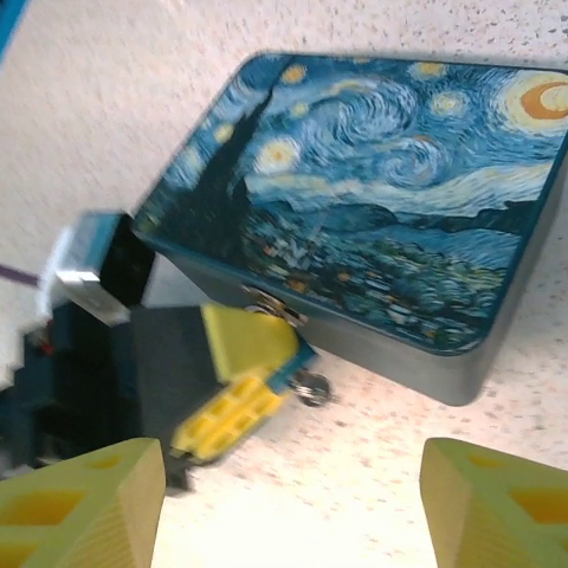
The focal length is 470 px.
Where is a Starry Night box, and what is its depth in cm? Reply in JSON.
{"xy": [370, 195], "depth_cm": 18.7}
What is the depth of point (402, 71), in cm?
21.1
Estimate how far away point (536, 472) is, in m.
0.073
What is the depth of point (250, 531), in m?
0.265
